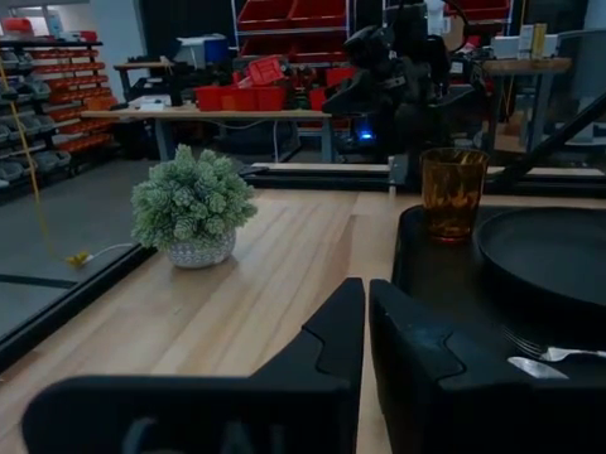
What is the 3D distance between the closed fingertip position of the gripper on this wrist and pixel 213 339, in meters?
0.31

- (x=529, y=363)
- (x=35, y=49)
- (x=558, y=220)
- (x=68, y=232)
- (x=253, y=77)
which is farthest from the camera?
(x=35, y=49)

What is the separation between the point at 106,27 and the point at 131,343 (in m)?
5.42

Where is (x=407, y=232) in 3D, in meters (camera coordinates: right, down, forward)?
(0.145, 0.008, 0.558)

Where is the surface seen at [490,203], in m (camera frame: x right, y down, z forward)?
(0.311, -0.039, 0.655)

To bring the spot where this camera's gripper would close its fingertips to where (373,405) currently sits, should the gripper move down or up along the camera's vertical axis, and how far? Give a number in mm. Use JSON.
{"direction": "down", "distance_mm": 114}

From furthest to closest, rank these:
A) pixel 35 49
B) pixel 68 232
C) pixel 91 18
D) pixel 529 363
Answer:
pixel 91 18 → pixel 35 49 → pixel 68 232 → pixel 529 363

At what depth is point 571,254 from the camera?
0.47m

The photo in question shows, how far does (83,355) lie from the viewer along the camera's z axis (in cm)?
38.6

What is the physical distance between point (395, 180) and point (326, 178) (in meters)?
0.14

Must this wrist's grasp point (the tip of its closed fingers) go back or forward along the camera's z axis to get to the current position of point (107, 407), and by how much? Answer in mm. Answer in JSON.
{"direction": "back", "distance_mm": 73}

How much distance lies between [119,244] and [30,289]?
565 millimetres

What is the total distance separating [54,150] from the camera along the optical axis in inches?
160.10

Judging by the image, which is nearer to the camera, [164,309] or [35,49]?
[164,309]

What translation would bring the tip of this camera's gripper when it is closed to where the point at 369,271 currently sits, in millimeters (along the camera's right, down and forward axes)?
(62, 34, 380)

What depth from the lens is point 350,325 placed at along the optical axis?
7.6 centimetres

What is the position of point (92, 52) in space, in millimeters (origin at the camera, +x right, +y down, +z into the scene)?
(-2208, -1847, 4484)

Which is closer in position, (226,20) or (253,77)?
(253,77)

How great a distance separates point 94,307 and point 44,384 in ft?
0.38

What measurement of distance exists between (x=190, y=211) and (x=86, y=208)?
3377mm

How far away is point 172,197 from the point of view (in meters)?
0.46

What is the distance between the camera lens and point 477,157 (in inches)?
20.85

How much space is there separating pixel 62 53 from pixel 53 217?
6.393 feet

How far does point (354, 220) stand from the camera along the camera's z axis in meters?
0.64

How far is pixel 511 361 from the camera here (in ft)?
1.06

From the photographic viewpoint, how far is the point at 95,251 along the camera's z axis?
8.715ft
